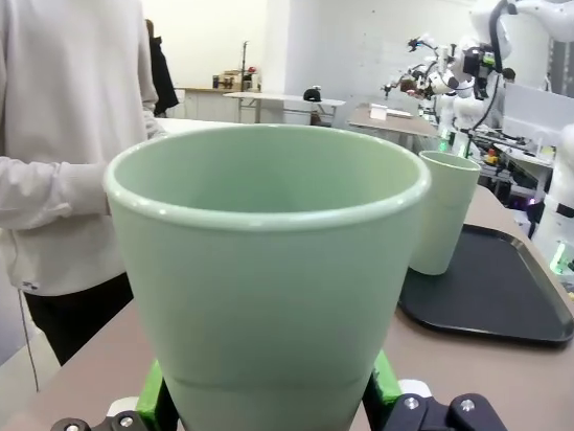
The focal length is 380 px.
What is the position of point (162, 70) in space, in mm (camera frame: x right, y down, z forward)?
(-1262, -1499, 3558)

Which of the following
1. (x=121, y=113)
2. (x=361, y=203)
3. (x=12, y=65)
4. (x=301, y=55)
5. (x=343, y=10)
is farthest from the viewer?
(x=343, y=10)

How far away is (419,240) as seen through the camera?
1.606 ft

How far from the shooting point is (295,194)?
12.1cm

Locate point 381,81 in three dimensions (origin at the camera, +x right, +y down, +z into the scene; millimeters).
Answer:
(1327, -1883, 4985)

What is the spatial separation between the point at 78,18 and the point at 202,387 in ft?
1.957

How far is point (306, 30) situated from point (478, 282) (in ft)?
14.010

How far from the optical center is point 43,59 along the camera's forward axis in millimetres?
421

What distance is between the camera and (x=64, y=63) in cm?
45.0

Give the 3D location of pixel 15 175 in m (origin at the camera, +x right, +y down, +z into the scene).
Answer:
(-0.360, -0.057, 0.411)

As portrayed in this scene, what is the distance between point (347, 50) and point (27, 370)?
508.4 cm

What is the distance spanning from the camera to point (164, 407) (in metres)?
0.100

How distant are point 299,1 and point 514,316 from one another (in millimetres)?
4014

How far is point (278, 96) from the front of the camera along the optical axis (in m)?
3.458

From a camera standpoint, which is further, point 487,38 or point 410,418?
point 487,38

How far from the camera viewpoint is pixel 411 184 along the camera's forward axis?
0.280 ft

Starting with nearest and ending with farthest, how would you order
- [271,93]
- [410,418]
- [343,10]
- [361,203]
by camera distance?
[410,418]
[361,203]
[271,93]
[343,10]

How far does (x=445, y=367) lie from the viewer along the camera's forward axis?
0.334 metres

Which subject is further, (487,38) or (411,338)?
(487,38)

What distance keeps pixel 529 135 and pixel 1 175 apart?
266.1 centimetres

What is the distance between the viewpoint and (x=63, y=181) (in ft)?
1.462

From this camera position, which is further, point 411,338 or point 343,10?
point 343,10

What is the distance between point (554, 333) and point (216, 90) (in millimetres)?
3969
